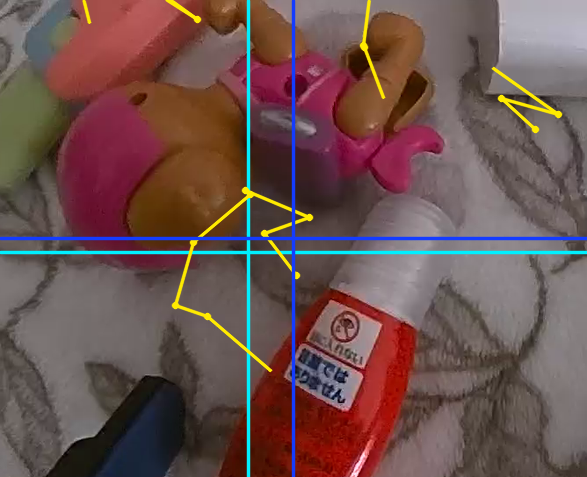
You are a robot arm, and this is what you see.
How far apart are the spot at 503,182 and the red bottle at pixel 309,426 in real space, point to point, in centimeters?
6.7 cm
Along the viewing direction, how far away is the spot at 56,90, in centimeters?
12.2 cm
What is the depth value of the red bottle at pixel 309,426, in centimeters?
9.2 cm
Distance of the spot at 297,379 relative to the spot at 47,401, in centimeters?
7.2 cm
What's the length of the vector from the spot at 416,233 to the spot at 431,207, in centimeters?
0.7 cm
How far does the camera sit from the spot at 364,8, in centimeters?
13.0 cm
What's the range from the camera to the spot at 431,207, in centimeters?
10.4 cm
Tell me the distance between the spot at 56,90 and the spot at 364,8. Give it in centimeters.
8.1 cm
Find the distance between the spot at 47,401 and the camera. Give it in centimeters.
12.3 cm
